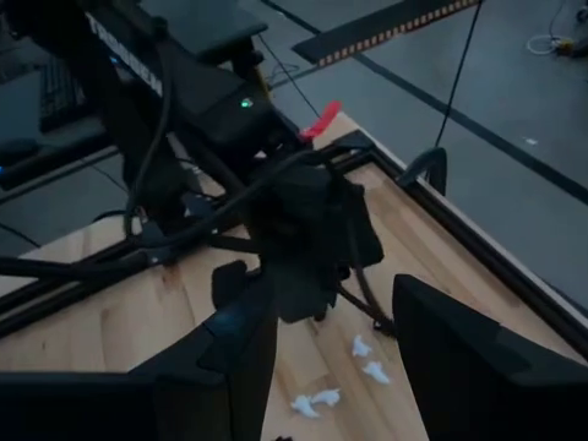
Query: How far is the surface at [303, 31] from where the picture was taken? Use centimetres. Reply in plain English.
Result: I'd say 342.8 cm.
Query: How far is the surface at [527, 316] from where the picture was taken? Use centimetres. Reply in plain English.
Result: I'd say 48.1 cm.
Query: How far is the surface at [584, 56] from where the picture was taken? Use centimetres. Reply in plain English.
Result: I'd say 230.7 cm.
